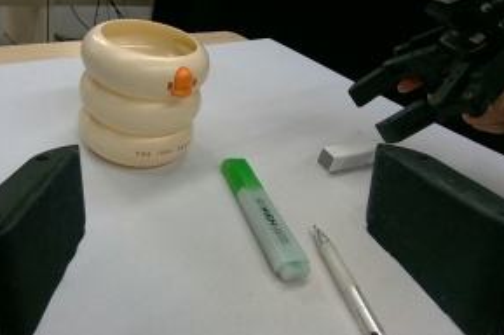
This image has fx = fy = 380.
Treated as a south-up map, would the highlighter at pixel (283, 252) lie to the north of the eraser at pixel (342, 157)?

Yes

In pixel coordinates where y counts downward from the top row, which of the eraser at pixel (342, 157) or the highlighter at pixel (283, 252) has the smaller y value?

The eraser

